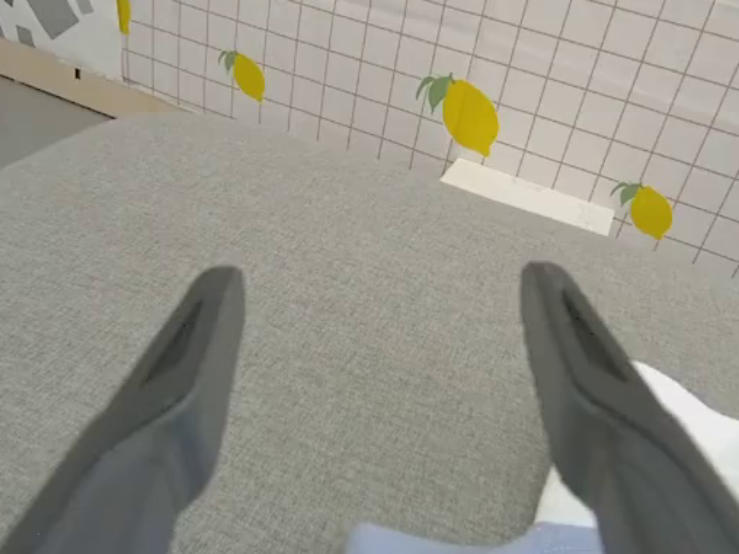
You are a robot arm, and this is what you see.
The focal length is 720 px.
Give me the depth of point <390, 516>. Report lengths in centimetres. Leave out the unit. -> 23.5
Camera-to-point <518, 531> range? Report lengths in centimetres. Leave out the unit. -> 23.8
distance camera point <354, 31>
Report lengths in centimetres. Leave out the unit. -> 95.3
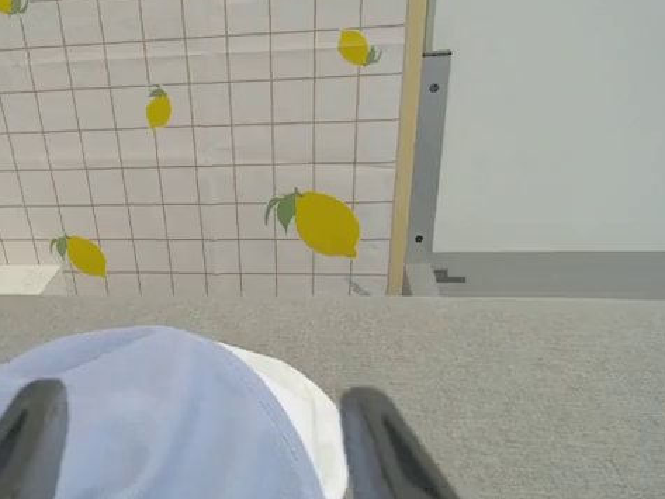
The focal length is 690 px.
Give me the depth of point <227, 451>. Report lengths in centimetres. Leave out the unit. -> 21.7
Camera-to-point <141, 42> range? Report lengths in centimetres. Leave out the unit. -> 82.8
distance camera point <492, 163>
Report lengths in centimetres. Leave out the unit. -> 110.2
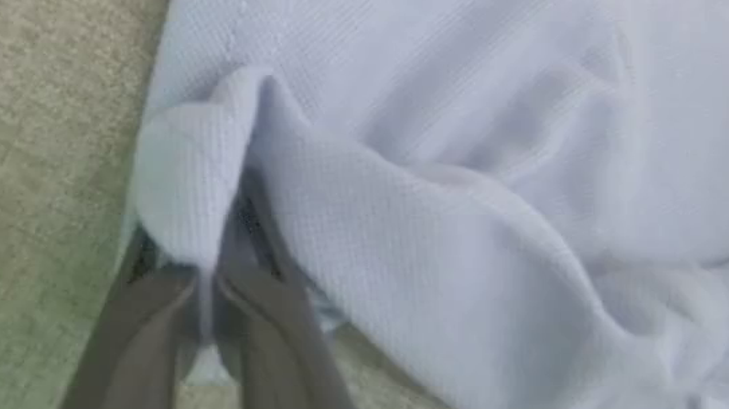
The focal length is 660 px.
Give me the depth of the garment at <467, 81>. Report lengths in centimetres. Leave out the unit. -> 13.3
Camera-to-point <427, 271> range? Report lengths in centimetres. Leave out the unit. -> 12.2
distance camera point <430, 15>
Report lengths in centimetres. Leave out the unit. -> 13.1
